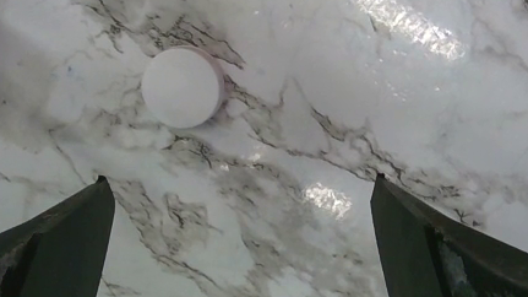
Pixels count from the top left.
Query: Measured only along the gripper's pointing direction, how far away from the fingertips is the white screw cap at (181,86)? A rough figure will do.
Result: 8 cm
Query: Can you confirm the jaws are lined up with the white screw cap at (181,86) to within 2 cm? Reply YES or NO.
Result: NO
